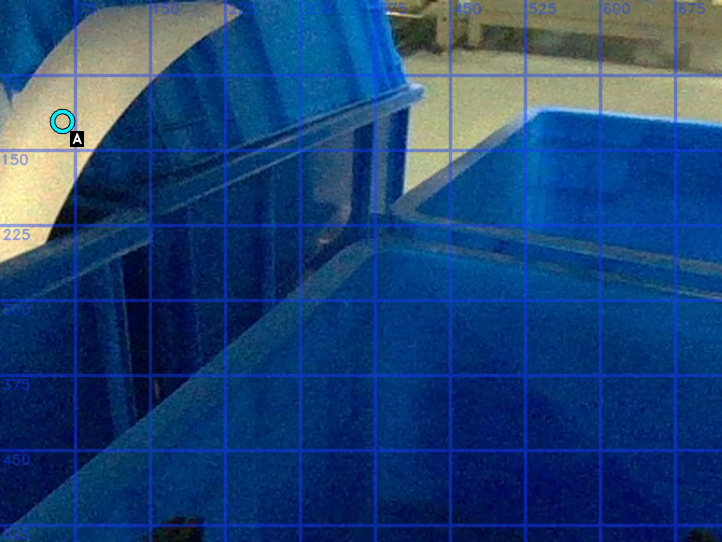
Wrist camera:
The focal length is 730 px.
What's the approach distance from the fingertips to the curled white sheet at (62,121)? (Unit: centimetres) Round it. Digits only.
29
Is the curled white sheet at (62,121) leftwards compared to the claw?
yes
